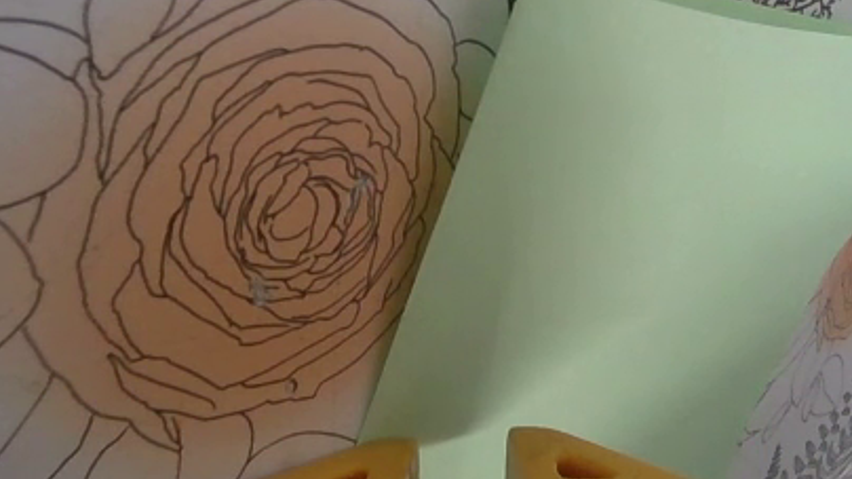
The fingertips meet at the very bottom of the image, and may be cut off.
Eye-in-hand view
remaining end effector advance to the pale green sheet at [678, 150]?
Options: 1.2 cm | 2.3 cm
2.3 cm
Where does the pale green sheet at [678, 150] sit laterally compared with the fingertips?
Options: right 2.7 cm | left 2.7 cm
right 2.7 cm
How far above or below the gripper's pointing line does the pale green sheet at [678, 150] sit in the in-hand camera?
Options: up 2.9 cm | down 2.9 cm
up 2.9 cm
